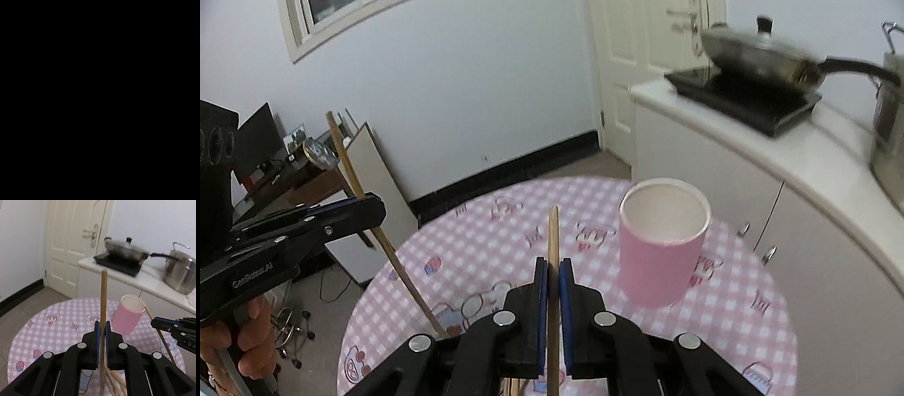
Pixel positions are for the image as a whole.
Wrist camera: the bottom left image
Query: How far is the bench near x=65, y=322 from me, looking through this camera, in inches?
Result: 13.9 inches.
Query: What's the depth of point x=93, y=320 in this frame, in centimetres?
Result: 38.3 centimetres.
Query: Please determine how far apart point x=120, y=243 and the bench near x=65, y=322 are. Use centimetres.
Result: 63.5 centimetres.
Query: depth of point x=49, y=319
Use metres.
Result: 0.348 metres.
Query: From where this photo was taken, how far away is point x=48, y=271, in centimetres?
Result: 152.9 centimetres.
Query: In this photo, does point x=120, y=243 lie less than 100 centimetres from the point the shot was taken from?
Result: Yes.
